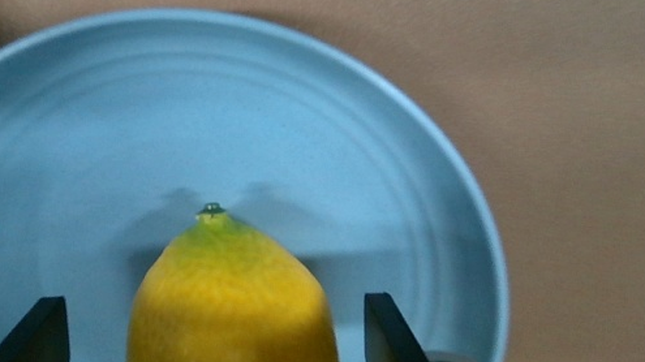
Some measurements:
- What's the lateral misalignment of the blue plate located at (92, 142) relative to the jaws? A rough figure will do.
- 39 millimeters to the left
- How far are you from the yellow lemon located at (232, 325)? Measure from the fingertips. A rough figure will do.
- about 42 millimeters
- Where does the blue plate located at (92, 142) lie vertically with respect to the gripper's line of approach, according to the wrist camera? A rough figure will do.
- 52 millimeters up
